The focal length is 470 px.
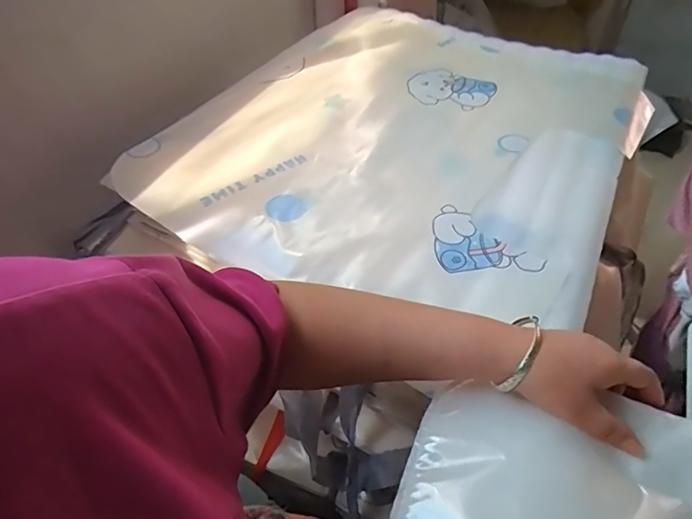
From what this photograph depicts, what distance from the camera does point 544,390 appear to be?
0.347m

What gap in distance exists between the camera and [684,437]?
36.2 centimetres

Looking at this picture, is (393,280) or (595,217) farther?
(595,217)

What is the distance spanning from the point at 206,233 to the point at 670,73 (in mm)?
2346

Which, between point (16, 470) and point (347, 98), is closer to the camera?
point (16, 470)

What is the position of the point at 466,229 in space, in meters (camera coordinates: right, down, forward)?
(0.144, -0.036, 0.565)

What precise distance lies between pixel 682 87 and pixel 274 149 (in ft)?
7.300

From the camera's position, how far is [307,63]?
0.859 metres

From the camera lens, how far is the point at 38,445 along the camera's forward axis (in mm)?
158

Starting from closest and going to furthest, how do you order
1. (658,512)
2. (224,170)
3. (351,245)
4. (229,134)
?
1. (658,512)
2. (351,245)
3. (224,170)
4. (229,134)

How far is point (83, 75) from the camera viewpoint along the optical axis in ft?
2.627

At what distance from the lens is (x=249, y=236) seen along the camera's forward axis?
56.0 cm

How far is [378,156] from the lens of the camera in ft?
2.207

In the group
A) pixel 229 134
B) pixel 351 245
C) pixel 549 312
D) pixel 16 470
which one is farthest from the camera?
pixel 229 134

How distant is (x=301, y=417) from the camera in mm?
646

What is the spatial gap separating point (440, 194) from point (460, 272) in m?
0.129

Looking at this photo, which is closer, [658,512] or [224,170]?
[658,512]

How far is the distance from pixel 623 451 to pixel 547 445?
6.4cm

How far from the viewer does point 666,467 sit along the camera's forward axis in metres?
0.350

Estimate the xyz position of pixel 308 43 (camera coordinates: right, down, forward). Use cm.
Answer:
(-7.0, -40.0, 89.3)

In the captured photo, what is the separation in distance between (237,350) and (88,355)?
12.1 centimetres

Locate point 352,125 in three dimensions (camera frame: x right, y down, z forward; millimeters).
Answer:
(10, -205, 734)

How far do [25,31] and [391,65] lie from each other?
1.800ft
